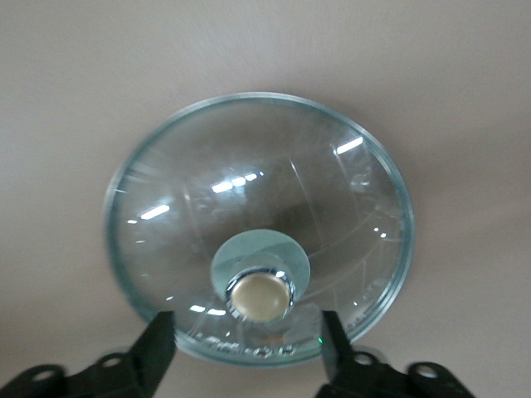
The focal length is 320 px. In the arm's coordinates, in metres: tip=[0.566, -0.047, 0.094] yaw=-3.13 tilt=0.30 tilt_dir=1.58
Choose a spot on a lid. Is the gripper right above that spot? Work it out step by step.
Lid: at (258, 208)
Spot straight below the gripper: (252, 266)
Gap right in the picture ≈ 0.003 m
Gap up in the picture ≈ 0.019 m
Picture right, in the arm's axes = (cos(yaw), sin(yaw)) = (cos(-3.13), sin(-3.13)) = (-1.000, -0.012)
Picture up, in the arm's axes = (-sin(yaw), cos(yaw)) = (0.012, -1.000)
Move = gap right × picture right + gap up × picture up = 0.003 × (-1.000, -0.012) + 0.019 × (0.012, -1.000) = (-0.003, -0.019) m
New position = tip + move = (0.566, -0.047) + (-0.003, -0.019) = (0.563, -0.066) m
Distance to move = √((-0.003)² + (-0.019)²) = 0.019 m
Lined up (within 0.02 m)? 0.019 < 0.02, so yes
